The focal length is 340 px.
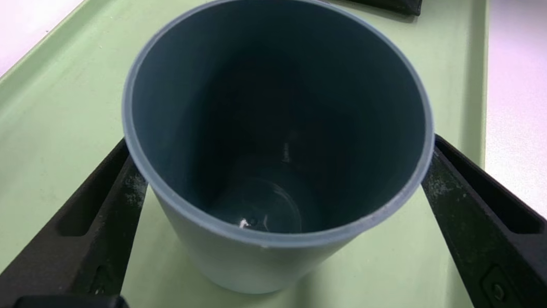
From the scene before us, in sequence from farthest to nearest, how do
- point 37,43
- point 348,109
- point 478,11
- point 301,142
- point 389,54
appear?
point 478,11
point 37,43
point 301,142
point 348,109
point 389,54

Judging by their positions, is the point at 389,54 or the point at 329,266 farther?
the point at 329,266

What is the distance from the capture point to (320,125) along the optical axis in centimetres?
12.8

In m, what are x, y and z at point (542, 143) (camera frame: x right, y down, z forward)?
(0.170, -0.007, 0.220)

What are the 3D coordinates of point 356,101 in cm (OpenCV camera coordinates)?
(2.7, -1.7, 10.9)

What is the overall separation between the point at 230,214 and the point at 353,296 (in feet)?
0.225

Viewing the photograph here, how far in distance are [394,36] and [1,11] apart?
0.288m

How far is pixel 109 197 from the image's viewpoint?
8.1cm

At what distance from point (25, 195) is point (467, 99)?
0.269 meters

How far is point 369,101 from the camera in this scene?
10.4 centimetres

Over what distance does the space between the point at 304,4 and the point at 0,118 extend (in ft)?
0.610

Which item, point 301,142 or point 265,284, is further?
point 301,142

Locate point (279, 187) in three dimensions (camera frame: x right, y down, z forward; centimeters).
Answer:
(0.3, 1.6, 16.2)

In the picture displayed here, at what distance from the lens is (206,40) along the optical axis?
0.326ft

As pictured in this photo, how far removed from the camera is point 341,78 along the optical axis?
0.357ft

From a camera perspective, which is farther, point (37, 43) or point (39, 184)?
point (37, 43)

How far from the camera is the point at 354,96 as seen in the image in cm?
10.9

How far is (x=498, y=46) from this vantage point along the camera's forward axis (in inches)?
10.38

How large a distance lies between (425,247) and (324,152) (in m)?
0.085

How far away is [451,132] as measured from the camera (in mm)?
213

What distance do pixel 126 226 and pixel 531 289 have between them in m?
0.094

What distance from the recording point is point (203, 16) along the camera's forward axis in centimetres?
9.2

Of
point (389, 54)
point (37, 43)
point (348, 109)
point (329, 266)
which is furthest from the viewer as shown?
point (37, 43)
